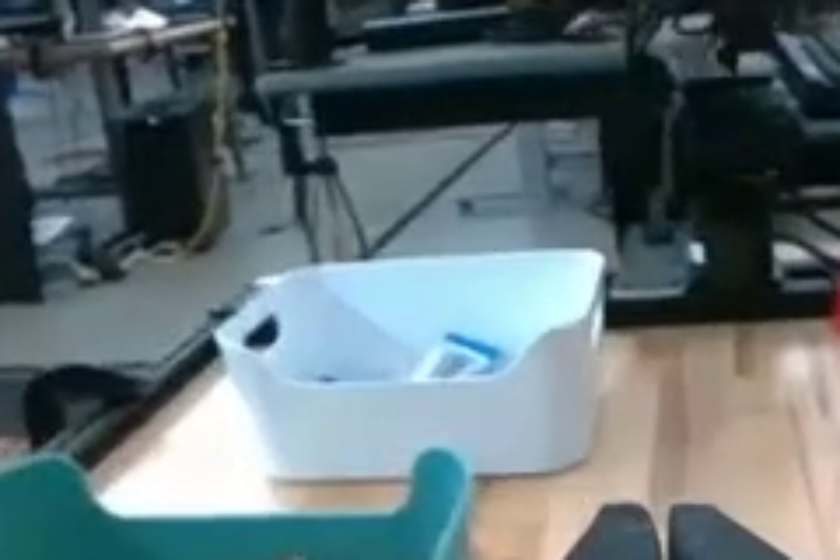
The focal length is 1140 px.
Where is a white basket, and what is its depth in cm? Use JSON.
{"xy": [327, 337], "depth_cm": 68.9}
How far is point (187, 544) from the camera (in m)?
0.460
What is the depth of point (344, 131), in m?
1.161
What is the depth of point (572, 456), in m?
0.581
